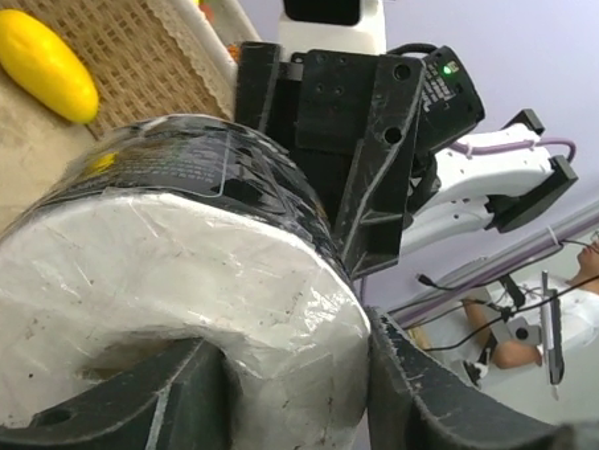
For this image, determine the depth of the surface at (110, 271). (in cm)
That's 10.6 cm.
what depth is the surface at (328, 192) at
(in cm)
Depth: 26.1 cm.
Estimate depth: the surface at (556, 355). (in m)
Somewhere near 0.778 m.
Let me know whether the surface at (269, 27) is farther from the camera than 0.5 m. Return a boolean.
true
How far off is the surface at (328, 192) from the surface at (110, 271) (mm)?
Around 166 mm.
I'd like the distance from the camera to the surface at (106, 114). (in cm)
I'd estimate 57.0 cm.
